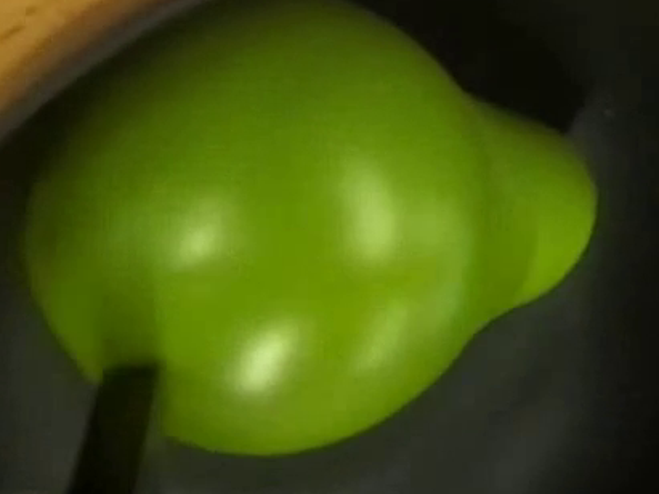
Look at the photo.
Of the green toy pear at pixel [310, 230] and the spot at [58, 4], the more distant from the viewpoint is the spot at [58, 4].
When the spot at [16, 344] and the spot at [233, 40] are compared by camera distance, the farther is the spot at [16, 344].
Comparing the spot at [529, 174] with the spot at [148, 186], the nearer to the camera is the spot at [148, 186].
